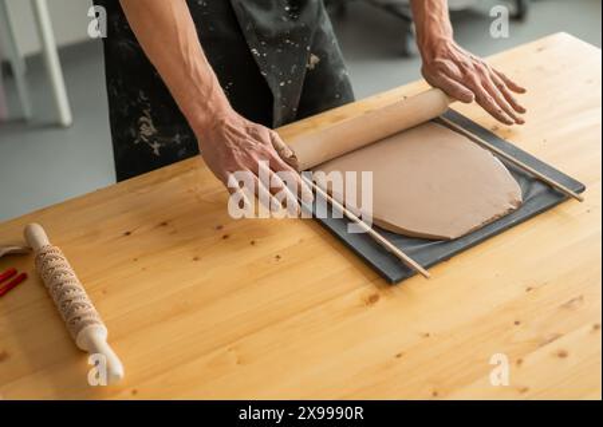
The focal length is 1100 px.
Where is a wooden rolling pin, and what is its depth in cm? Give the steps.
Location: (365, 129)
Edge pixels: (288, 158), (449, 98)
Apparent size = √((449 − 288)² + (158 − 98)²) = 172 px
Actual size ≈ 30.1 cm
Depth = focal length × actual size ÷ apparent size = 1100 × 30.1 ÷ 172 = 192.5 cm
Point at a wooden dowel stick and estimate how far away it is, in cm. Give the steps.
Location: (511, 159)
Edge pixels: (438, 118), (583, 200)
Apparent size = √((583 − 438)² + (200 − 118)²) = 167 px
Actual size ≈ 28.6 cm
Depth = focal length × actual size ÷ apparent size = 1100 × 28.6 ÷ 167 = 188.4 cm
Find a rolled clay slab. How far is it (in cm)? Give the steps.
Location: (428, 184)
Edge pixels: (315, 167), (519, 194)
Apparent size = √((519 − 315)² + (194 − 167)²) = 206 px
Actual size ≈ 34.1 cm
Depth = focal length × actual size ÷ apparent size = 1100 × 34.1 ÷ 206 = 182.1 cm
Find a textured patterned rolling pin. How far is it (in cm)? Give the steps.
Location: (73, 301)
Edge pixels: (28, 225), (117, 380)
Apparent size = √((117 − 28)² + (380 − 225)²) = 179 px
Actual size ≈ 26.6 cm
Depth = focal length × actual size ÷ apparent size = 1100 × 26.6 ÷ 179 = 163.5 cm
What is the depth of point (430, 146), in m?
1.919
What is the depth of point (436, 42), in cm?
208.3
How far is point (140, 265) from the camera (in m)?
1.744
